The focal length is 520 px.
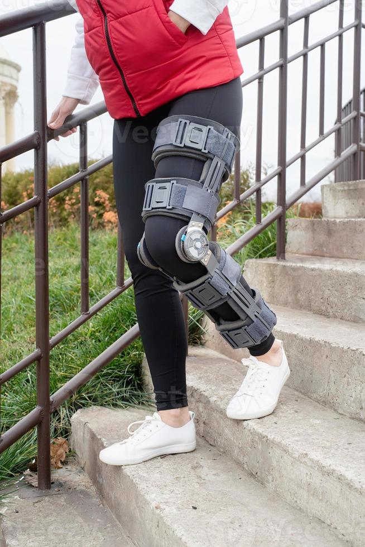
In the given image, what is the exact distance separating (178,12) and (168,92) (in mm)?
193

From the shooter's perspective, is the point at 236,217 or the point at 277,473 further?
the point at 236,217

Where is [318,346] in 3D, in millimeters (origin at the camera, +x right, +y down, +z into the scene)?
(441, 238, 1702)

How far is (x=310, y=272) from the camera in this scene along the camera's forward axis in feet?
7.36

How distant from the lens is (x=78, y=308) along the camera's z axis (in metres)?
3.17

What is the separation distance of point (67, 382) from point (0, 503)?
49cm

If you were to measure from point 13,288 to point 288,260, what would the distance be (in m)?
2.18

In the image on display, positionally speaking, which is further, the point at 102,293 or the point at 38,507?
the point at 102,293

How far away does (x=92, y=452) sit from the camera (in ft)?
5.87

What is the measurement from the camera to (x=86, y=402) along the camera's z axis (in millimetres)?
2090

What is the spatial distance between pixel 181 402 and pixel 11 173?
707cm

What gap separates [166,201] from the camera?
4.32ft

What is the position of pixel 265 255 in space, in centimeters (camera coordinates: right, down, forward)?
(44, -9, 277)

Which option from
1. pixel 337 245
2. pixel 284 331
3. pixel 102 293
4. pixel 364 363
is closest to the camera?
pixel 364 363

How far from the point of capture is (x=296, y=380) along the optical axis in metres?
1.78

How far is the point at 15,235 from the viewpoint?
18.9 feet

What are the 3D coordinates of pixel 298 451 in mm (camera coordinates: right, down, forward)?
(290, 445, 1312)

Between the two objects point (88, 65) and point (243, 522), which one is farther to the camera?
point (88, 65)

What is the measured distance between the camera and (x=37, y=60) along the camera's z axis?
64.5 inches

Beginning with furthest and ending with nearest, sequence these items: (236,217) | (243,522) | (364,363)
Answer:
(236,217)
(364,363)
(243,522)

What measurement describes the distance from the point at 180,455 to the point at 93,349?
0.84 m

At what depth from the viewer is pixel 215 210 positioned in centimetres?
142

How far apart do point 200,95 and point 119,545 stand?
4.03ft
